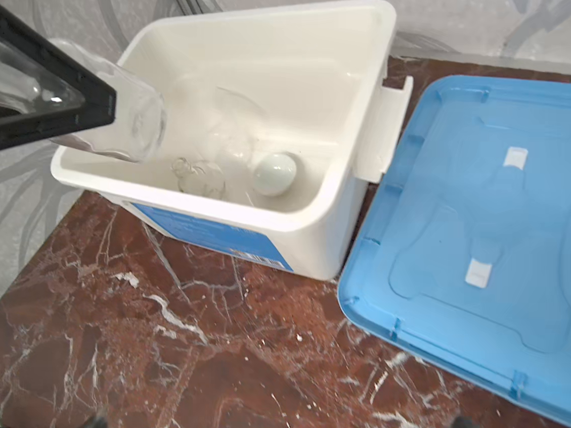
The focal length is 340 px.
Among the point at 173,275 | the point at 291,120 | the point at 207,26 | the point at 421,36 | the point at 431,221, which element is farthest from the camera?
the point at 421,36

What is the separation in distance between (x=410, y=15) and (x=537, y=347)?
0.447 metres

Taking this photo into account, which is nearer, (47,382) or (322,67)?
(322,67)

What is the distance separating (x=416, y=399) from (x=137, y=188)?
0.316 m

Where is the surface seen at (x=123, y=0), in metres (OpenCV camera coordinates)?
(-0.301, -0.368, 0.645)

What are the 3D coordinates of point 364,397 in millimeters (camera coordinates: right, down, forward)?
(77, 169, 326)

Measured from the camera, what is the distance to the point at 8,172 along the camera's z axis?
56.7cm

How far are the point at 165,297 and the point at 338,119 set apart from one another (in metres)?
0.318

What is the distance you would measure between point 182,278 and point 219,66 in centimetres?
26.9

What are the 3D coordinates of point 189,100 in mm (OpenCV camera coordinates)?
(-141, -154, 506)

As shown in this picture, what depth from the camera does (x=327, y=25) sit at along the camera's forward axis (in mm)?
359

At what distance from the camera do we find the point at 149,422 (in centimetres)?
37.3

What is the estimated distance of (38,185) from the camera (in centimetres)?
60.8

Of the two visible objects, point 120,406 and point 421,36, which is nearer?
point 120,406

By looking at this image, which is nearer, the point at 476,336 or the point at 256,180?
the point at 476,336

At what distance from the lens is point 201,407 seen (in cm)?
36.6

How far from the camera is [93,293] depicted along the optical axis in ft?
1.609

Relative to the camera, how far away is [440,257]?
0.367 m

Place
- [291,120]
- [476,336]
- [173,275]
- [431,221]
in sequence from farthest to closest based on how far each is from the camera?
[291,120] > [173,275] > [431,221] > [476,336]

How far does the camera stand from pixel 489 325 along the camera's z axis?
0.323 meters

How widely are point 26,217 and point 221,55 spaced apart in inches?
18.28

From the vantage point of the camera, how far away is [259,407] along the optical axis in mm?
348

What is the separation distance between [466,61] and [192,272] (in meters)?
0.471
